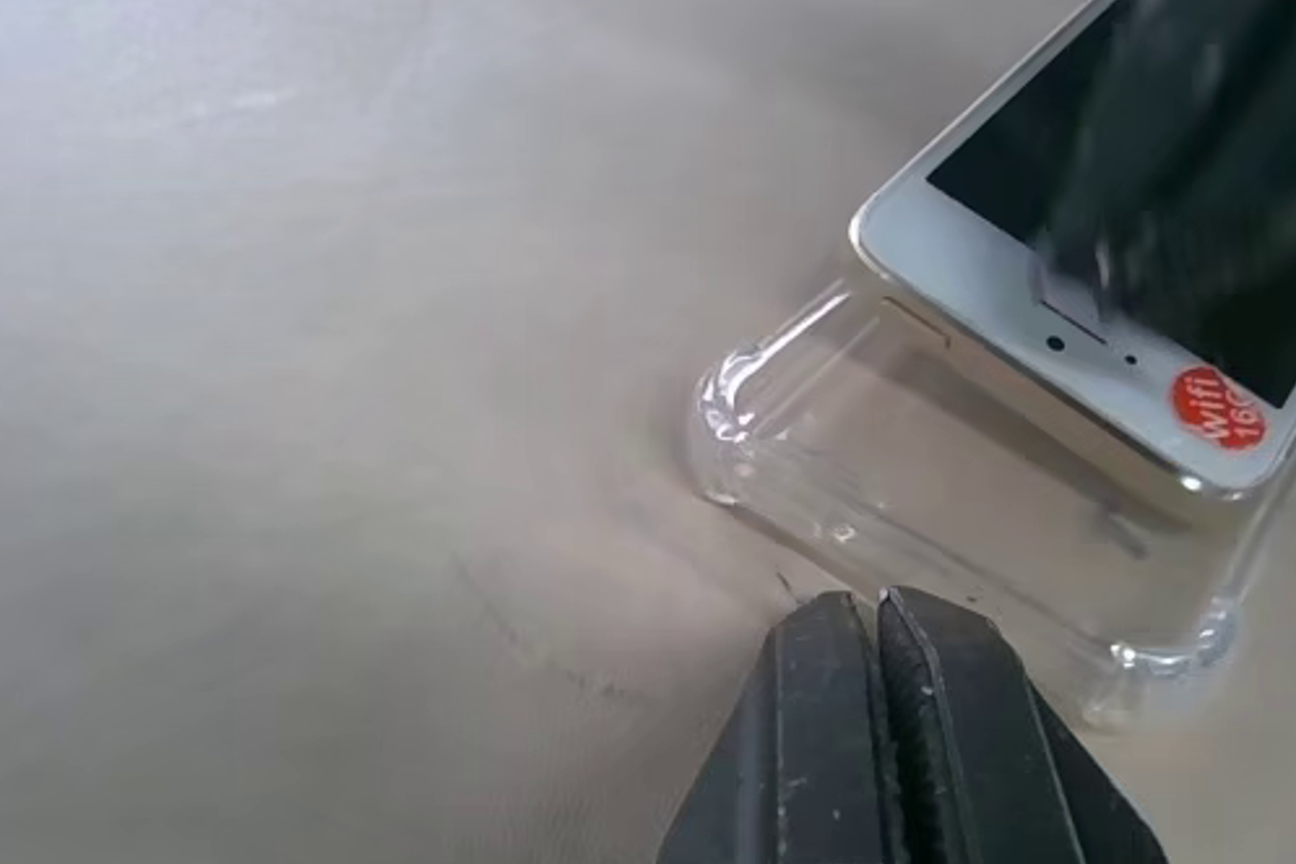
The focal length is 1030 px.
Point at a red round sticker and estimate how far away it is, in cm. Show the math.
Location: (1211, 404)
Edges: (1176, 378), (1259, 442)
Span in pixels = sqrt((1259 - 1176)**2 + (442 - 378)**2) = 105 px
Actual span ~ 1.1 cm
Distance from the camera = focal length * actual span / span in pixels = 1030 * 1.1 / 105 = 10.8 cm
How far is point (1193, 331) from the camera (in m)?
0.112
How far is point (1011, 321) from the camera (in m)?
0.109
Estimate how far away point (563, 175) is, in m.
0.130
